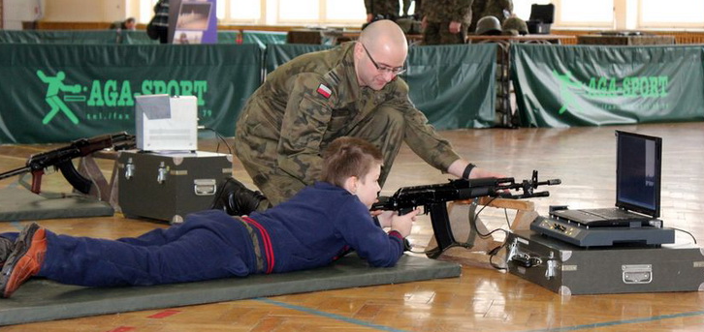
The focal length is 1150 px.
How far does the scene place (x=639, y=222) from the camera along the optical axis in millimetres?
5401

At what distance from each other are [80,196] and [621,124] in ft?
32.6

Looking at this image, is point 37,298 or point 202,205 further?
point 202,205

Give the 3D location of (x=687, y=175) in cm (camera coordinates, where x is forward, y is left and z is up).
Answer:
(1051, -305, -9)

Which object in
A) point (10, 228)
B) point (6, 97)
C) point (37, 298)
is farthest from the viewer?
point (6, 97)

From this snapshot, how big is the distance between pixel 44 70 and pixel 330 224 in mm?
7833

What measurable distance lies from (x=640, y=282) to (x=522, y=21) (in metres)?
15.4

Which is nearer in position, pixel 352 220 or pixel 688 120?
pixel 352 220

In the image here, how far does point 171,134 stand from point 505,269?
288cm

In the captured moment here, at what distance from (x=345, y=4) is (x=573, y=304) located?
2589cm

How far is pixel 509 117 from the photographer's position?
15553 millimetres

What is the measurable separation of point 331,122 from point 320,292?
131 cm

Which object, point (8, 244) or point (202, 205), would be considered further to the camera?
point (202, 205)

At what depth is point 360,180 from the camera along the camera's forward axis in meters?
5.32

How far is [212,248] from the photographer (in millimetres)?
5082

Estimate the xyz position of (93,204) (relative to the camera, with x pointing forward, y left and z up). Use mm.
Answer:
(7935, 1779, -267)

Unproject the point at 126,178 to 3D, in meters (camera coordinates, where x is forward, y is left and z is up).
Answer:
(7.83, 1.53, -0.09)

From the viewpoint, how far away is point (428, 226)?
24.3ft

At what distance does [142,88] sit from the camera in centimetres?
1278

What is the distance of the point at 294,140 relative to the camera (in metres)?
5.86

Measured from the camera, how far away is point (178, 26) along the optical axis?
50.8ft

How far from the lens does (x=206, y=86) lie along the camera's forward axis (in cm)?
1323

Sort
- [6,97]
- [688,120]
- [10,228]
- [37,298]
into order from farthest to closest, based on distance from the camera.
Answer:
[688,120] → [6,97] → [10,228] → [37,298]
